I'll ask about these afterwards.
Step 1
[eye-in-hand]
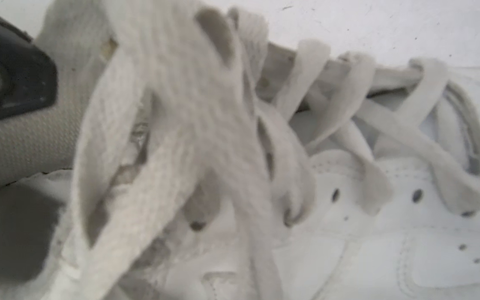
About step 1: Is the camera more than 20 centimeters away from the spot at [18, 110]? nope
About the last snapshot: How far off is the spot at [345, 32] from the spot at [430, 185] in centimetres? 14.4 centimeters
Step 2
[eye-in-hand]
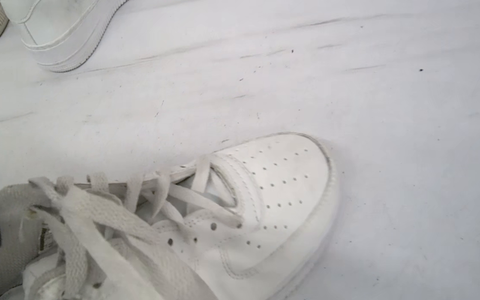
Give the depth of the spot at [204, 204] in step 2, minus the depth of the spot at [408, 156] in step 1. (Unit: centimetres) 7.9 centimeters
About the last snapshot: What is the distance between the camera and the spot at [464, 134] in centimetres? 26.8 centimeters
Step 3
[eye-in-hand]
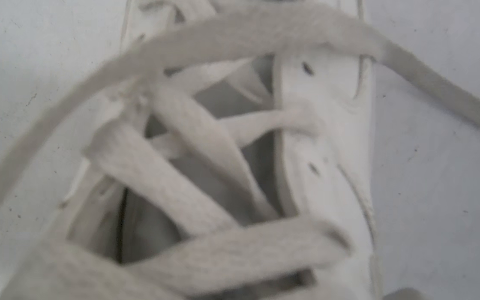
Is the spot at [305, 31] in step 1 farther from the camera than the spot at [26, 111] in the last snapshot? yep
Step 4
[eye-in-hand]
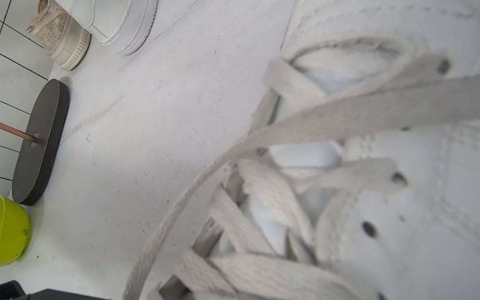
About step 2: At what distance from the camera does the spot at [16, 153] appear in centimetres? 26.9 centimeters
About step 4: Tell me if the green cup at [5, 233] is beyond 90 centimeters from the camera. nope
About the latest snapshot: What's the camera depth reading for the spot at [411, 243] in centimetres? 6.8 centimeters
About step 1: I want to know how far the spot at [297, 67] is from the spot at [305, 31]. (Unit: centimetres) 14.1 centimeters
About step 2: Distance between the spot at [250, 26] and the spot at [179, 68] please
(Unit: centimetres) 9.6 centimeters
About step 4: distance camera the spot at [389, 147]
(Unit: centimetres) 7.5 centimeters
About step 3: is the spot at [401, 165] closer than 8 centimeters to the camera nope
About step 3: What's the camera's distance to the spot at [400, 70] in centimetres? 15.0 centimeters
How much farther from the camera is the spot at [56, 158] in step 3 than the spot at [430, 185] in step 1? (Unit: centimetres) 3.5 centimeters
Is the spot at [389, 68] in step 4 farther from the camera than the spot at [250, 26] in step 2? nope
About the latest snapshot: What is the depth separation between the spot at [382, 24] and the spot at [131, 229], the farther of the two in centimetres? 19.8 centimeters
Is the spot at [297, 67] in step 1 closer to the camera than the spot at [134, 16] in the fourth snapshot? yep
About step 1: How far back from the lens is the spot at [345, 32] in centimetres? 21.5 centimeters
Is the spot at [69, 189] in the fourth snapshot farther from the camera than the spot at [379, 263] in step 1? yep
